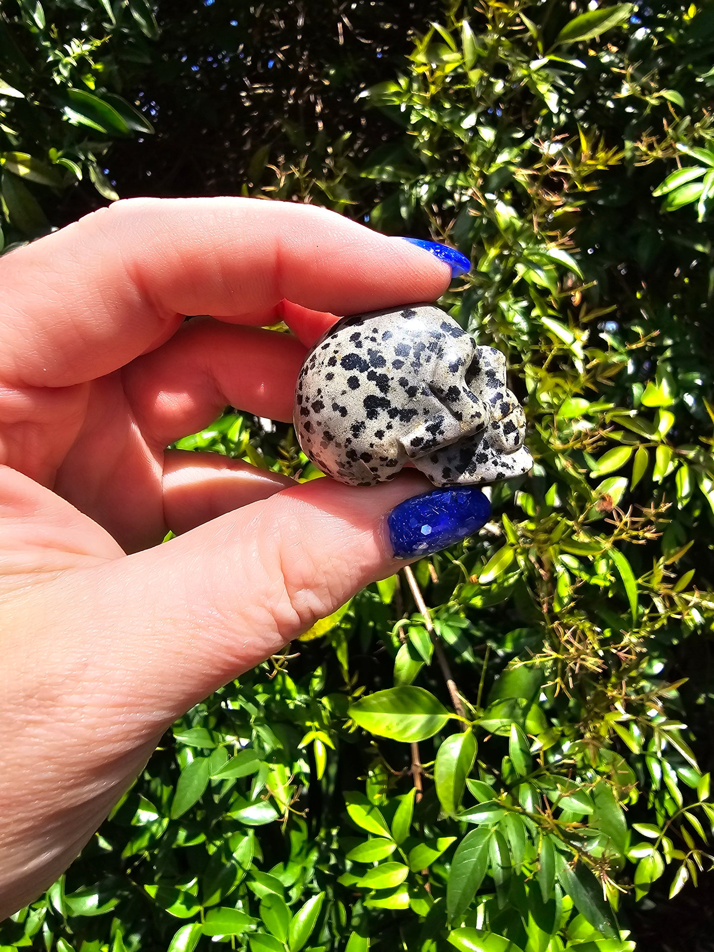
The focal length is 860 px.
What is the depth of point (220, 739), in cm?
20.7
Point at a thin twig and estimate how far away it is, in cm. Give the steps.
Pixel: (437, 645)
Endpoints: (406, 565), (466, 727)
Apparent size = sqrt((466 - 406)^2 + (727 - 565)^2) = 173 px
Real size ≈ 4.4 cm
Depth = focal length * real size / apparent size = 860 * 4.4 / 173 = 21.9 cm
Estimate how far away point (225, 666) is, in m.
0.160
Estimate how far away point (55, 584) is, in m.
0.158
